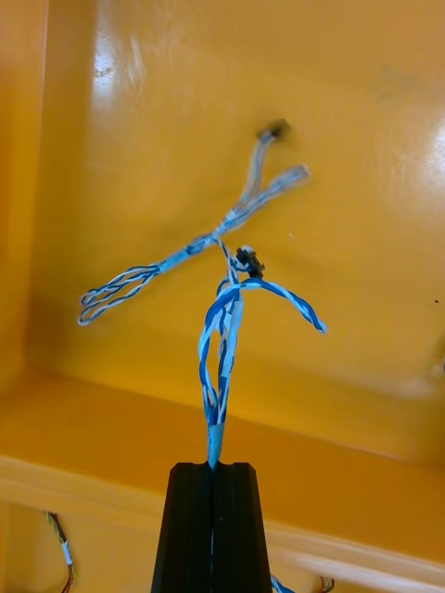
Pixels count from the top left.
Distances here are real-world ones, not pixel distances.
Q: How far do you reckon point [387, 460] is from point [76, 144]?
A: about 0.268 m
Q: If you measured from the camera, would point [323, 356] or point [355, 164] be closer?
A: point [355, 164]
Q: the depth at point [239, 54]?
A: about 0.165 m
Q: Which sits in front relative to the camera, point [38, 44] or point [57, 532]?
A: point [38, 44]
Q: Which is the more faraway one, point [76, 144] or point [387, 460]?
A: point [387, 460]
